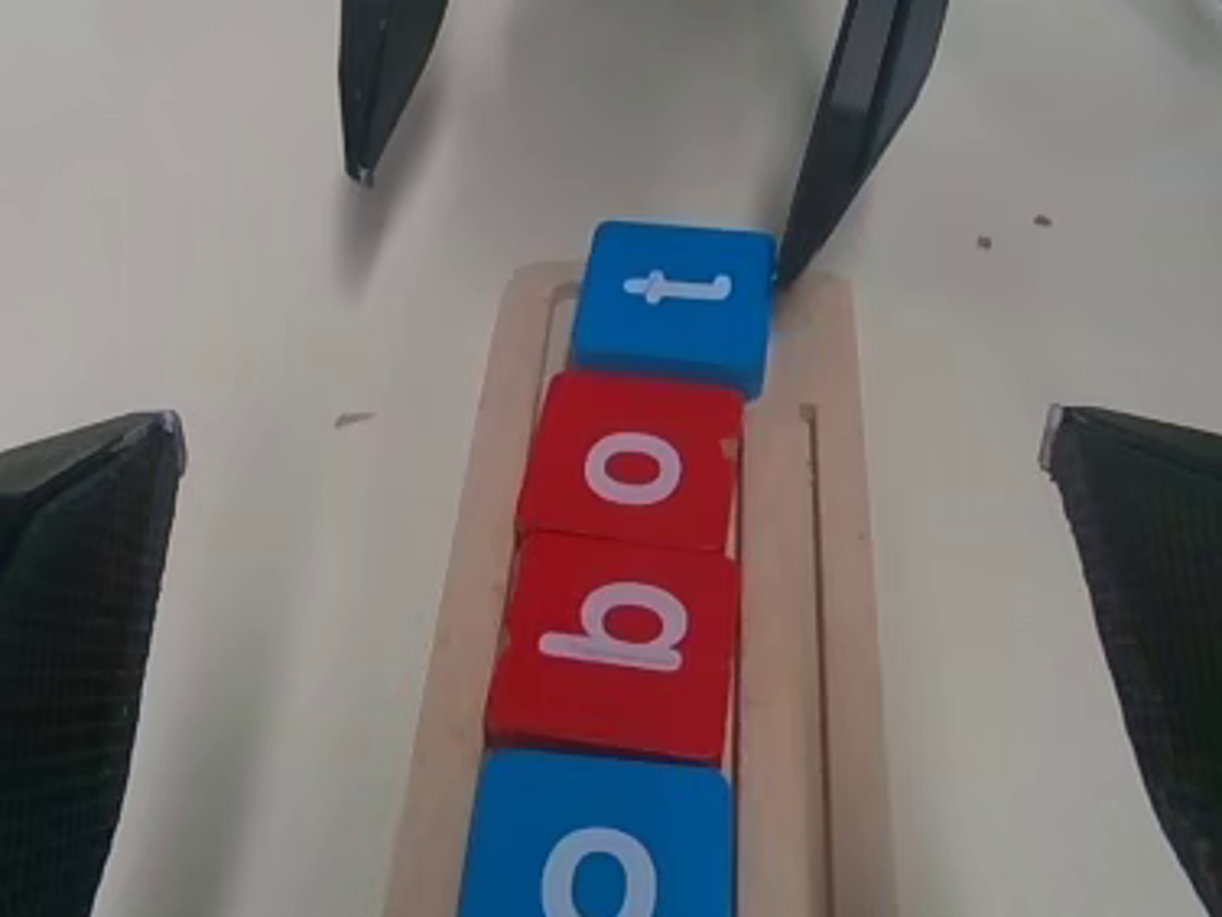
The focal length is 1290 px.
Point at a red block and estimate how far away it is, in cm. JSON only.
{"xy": [619, 655], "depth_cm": 16.8}
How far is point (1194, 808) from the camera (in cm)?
8.4
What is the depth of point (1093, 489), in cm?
9.9
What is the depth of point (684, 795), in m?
0.155
